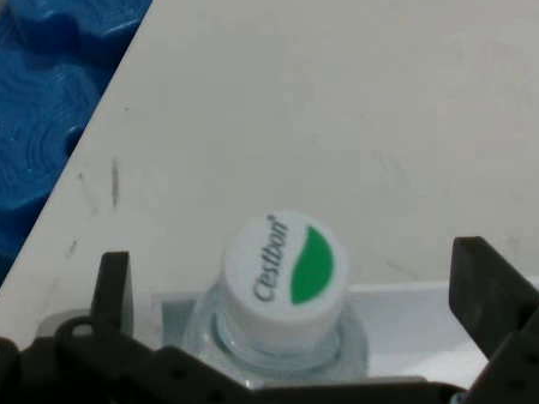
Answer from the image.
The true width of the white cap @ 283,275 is 3.1 centimeters.
